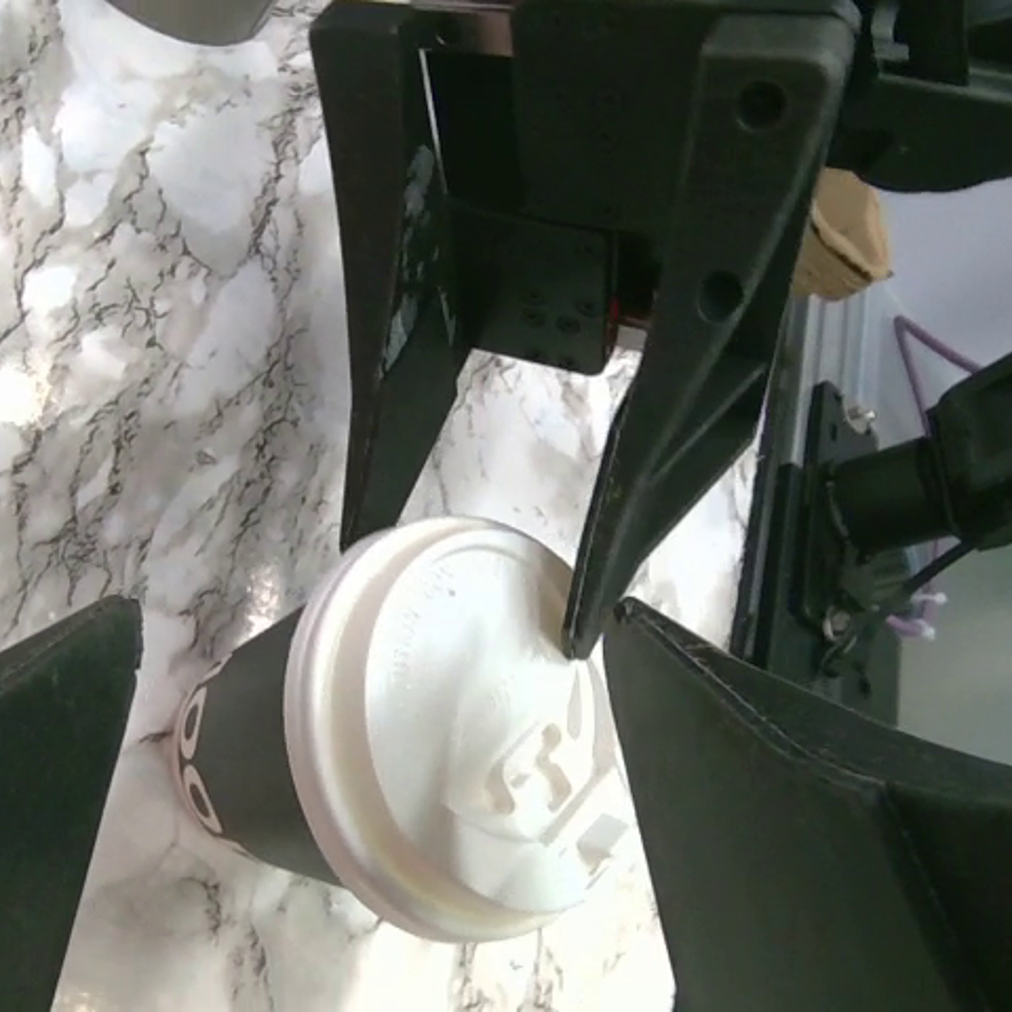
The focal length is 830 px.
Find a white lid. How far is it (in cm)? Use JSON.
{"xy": [456, 768], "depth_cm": 15.3}
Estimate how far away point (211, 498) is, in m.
0.275
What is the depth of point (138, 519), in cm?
25.8
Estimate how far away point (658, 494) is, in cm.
18.5
